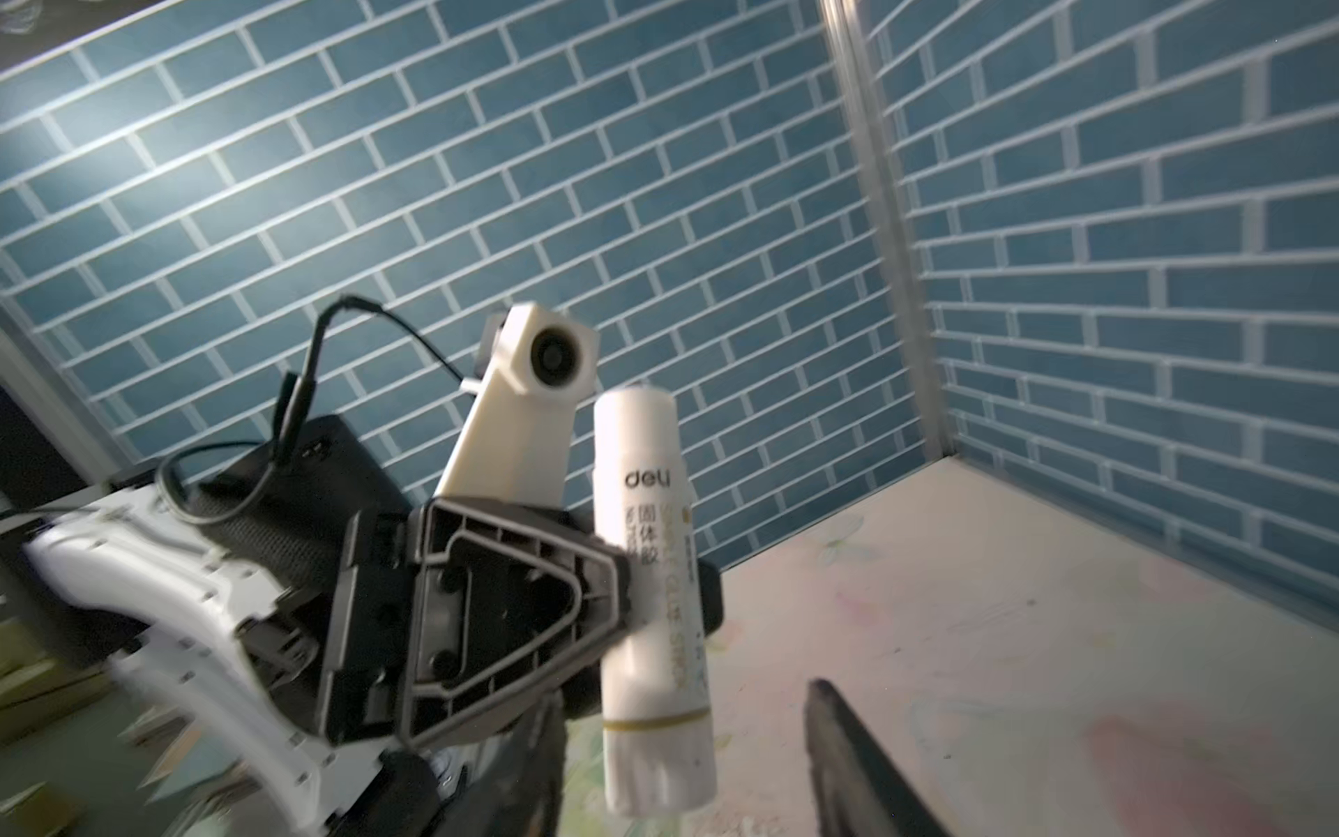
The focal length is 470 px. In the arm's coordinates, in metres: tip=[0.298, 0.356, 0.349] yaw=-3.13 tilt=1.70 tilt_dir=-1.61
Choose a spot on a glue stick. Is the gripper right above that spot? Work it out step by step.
Glue stick: at (647, 581)
Spot straight below the gripper: (684, 727)
Gap right in the image: about -0.001 m
Gap up in the image: about 0.019 m
Image right, in the arm's axes = (cos(yaw), sin(yaw)) = (cos(-3.13), sin(-3.13)) = (-1.000, -0.012)
Image up, in the arm's axes = (-sin(yaw), cos(yaw)) = (0.012, -1.000)
Move = gap right * image right + gap up * image up = -0.001 * (-1.000, -0.012) + 0.019 * (0.012, -1.000) = (0.001, -0.019) m
Goal = tip + move = (0.298, 0.356) + (0.001, -0.019) = (0.299, 0.337) m
Distance to move = sqrt(0.001^2 + (-0.019)^2) = 0.019 m
Lined up (within 0.02 m)? 0.019 < 0.02, so yes
